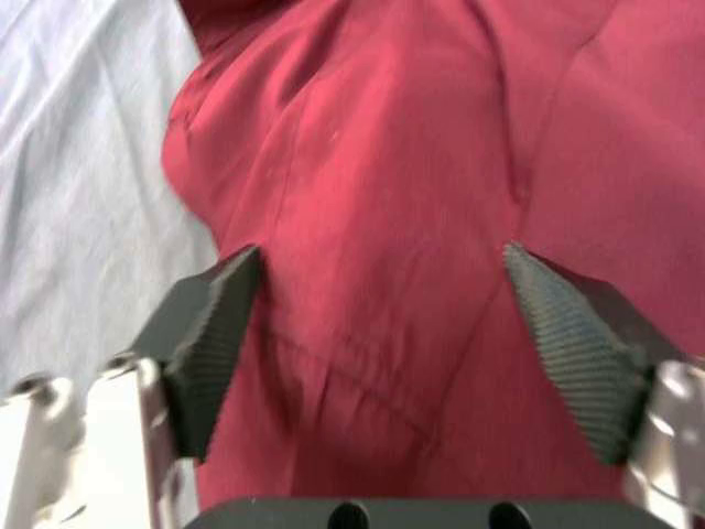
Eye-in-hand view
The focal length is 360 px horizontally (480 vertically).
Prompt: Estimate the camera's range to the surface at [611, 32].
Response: Close to 16 cm.

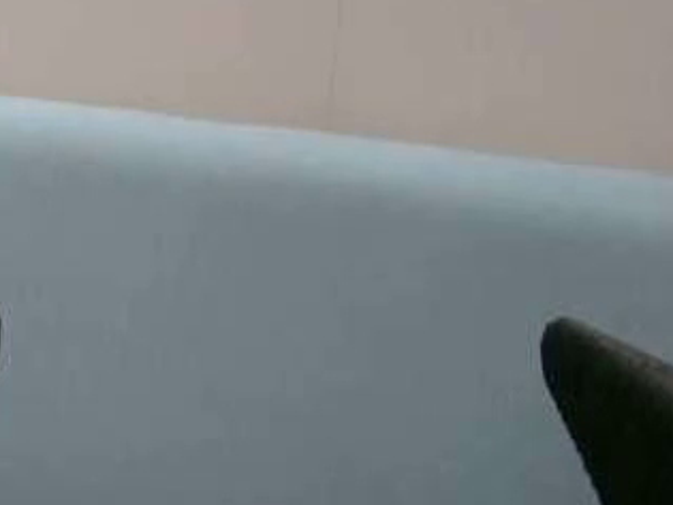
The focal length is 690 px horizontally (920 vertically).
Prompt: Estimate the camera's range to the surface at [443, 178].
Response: Close to 76 cm.

